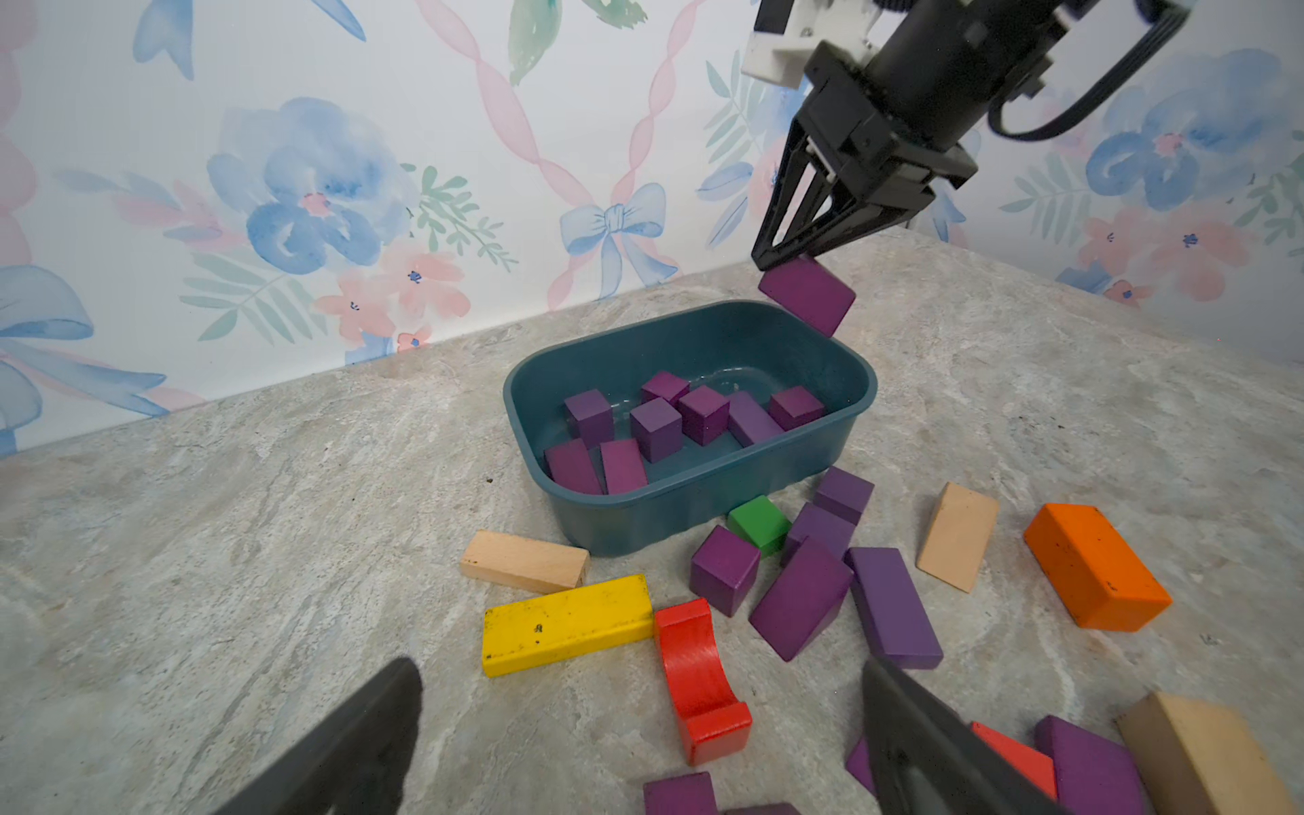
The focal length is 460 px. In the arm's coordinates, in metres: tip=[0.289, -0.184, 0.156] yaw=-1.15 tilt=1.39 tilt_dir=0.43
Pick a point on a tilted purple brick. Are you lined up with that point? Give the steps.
Tilted purple brick: pixel (807, 292)
Where the gripper would land if lowered straight down: below the picture
Gap right in the picture: about 0.102 m
Gap up in the picture: about 0.225 m
Picture right, in the arm's axes = (cos(yaw), sin(yaw)) = (cos(-1.15), sin(-1.15)) = (0.408, -0.913)
Picture up, in the arm's axes = (-sin(yaw), cos(yaw)) = (0.913, 0.408)
Move = gap right * picture right + gap up * picture up = 0.102 * (0.408, -0.913) + 0.225 * (0.913, 0.408) = (0.247, -0.001) m
Target = tip + move = (0.289, -0.184) + (0.247, -0.001) = (0.536, -0.185) m
Distance to move = sqrt(0.247^2 + (-0.001)^2) = 0.247 m
Lined up (within 0.02 m)? 0.247 >= 0.02, so no
